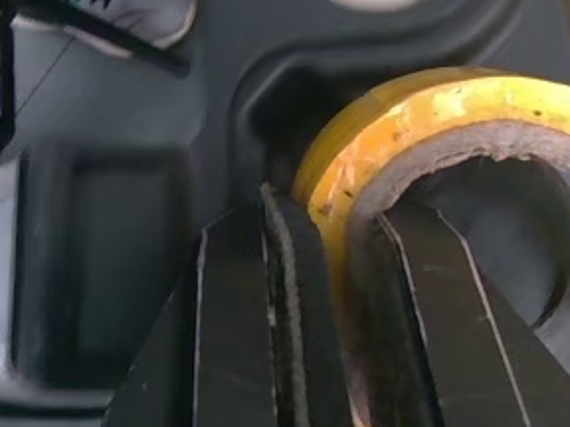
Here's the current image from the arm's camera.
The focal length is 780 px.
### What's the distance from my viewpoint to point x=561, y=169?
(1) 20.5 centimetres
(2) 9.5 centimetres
(2)

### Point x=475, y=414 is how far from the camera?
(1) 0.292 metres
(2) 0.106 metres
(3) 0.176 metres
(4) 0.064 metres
(4)

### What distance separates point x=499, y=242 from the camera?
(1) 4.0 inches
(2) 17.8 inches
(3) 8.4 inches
(1)

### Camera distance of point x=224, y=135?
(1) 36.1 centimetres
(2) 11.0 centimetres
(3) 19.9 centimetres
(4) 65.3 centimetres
(2)

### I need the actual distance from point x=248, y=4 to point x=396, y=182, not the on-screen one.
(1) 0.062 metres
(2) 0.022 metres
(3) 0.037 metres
(3)

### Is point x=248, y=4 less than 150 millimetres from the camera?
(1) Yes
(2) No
(1)

